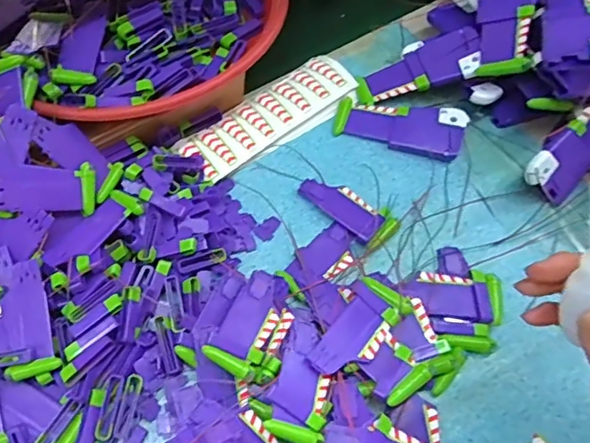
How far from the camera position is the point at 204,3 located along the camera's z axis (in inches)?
20.08

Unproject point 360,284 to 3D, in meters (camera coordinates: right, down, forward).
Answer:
(0.049, 0.052, 0.443)

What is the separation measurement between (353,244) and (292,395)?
0.505ft

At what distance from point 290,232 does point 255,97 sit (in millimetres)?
154

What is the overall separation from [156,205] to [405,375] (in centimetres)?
23.6

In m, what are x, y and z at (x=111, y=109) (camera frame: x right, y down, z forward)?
(-0.156, -0.095, 0.423)

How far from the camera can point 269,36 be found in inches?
18.97

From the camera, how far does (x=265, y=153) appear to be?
523 millimetres

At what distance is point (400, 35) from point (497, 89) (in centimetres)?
14.2

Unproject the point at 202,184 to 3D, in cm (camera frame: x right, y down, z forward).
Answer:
(-8.8, -3.4, 48.1)

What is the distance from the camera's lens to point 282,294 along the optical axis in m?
0.441

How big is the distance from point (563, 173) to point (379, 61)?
0.215 meters

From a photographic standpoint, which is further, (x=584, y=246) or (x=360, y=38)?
(x=360, y=38)

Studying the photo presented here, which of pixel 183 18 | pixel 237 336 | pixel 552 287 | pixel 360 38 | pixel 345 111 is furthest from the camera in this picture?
pixel 360 38

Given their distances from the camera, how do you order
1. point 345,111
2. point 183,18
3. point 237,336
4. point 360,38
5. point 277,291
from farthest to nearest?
1. point 360,38
2. point 345,111
3. point 183,18
4. point 277,291
5. point 237,336

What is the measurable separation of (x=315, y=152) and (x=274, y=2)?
147mm

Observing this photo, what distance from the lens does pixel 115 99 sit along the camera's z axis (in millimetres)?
430

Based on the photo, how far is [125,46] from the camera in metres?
0.472

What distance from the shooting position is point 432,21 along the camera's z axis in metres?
0.608

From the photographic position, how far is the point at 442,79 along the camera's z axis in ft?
1.823

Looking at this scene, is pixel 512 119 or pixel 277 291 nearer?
pixel 277 291

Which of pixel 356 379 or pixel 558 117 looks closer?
pixel 356 379

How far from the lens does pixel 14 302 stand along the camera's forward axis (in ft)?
1.231
